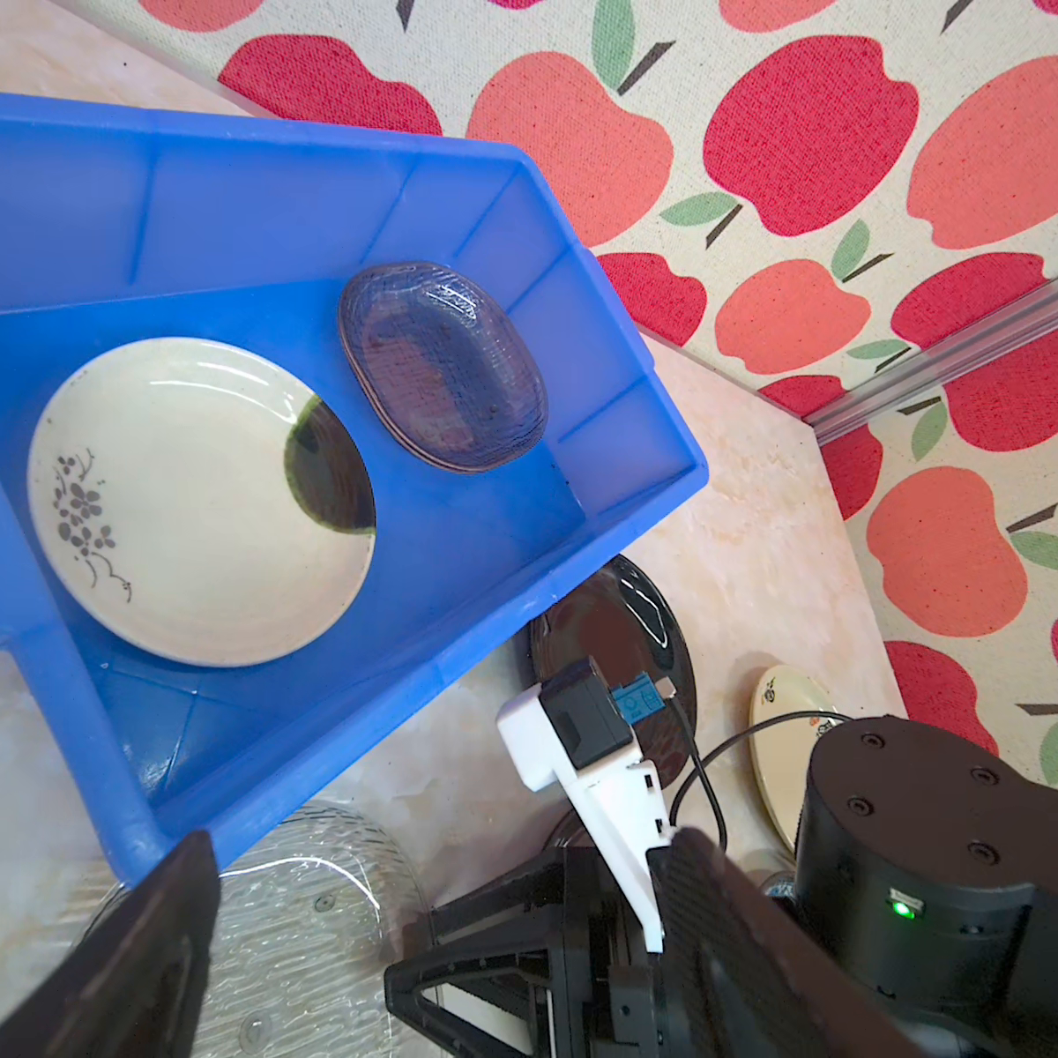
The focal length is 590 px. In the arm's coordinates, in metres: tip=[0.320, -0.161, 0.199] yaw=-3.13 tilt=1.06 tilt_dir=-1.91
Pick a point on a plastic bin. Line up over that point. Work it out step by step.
Plastic bin: pixel (38, 233)
Where the gripper would land: (189, 864)
Offset right in the picture ≈ -0.111 m
Offset up in the picture ≈ 0.214 m
Picture right, in the arm's axes = (cos(yaw), sin(yaw)) = (cos(-3.13), sin(-3.13)) = (-1.000, -0.012)
Picture up, in the arm's axes = (-sin(yaw), cos(yaw)) = (0.012, -1.000)
Move = offset right × picture right + offset up × picture up = -0.111 × (-1.000, -0.012) + 0.214 × (0.012, -1.000) = (0.114, -0.213) m
Goal = tip + move = (0.320, -0.161) + (0.114, -0.213) = (0.434, -0.374) m
Distance to move = √(0.114² + (-0.213)²) = 0.242 m
Lined up to begin with (within 0.02 m)? 0.242 ≥ 0.02, so no
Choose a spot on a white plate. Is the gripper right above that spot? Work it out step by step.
White plate: pixel (179, 446)
Where the gripper would land: (189, 864)
Offset right in the picture ≈ -0.039 m
Offset up in the picture ≈ 0.163 m
Picture right, in the arm's axes = (cos(yaw), sin(yaw)) = (cos(-3.13), sin(-3.13)) = (-1.000, -0.012)
Picture up, in the arm's axes = (-sin(yaw), cos(yaw)) = (0.012, -1.000)
Move = offset right × picture right + offset up × picture up = -0.039 × (-1.000, -0.012) + 0.163 × (0.012, -1.000) = (0.041, -0.163) m
Goal = tip + move = (0.320, -0.161) + (0.041, -0.163) = (0.361, -0.324) m
Distance to move = √(0.041² + (-0.163)²) = 0.168 m
Lined up (within 0.02 m)? 0.168 ≥ 0.02, so no
